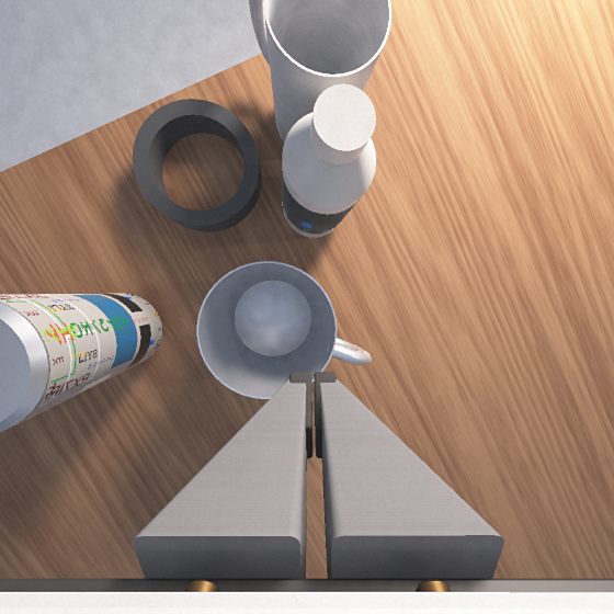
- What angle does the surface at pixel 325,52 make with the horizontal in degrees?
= 87
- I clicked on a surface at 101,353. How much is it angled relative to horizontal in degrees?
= 90
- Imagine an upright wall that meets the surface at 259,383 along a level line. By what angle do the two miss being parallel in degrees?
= 2
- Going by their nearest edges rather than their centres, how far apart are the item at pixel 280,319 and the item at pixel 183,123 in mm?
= 52
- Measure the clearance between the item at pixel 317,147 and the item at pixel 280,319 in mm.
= 39
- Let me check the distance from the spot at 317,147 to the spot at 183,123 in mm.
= 157
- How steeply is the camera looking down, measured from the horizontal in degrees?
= 84
